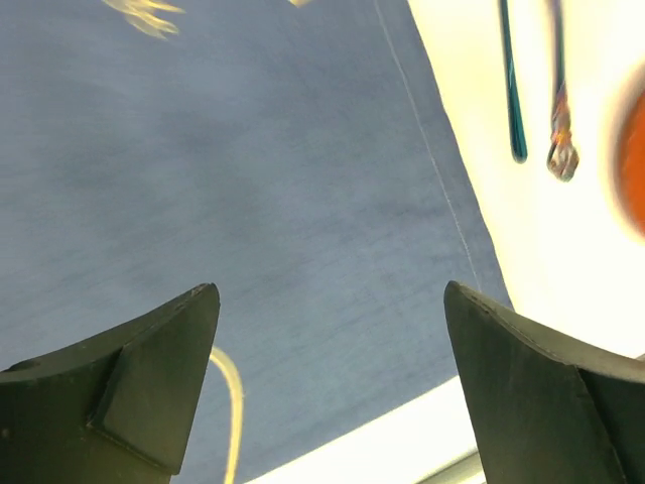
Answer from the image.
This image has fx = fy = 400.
Which lies at the greater depth: the spot at pixel x=145, y=144 or the spot at pixel x=108, y=415? Reply in plain English. -> The spot at pixel x=145, y=144 sits farther back.
Can you tell me whether the spot at pixel x=568, y=402 or the spot at pixel x=462, y=316 is closer to the camera? Reply in plain English. -> It's the spot at pixel x=568, y=402.
What depth does the camera see the spot at pixel x=256, y=362 at? I need it in centimeters. Reply in plain English. -> It's roughly 29 centimetres from the lens.
In this picture, how far from the camera is the spot at pixel x=43, y=59? I need it in centimeters. Reply in plain English. -> 23 centimetres from the camera.
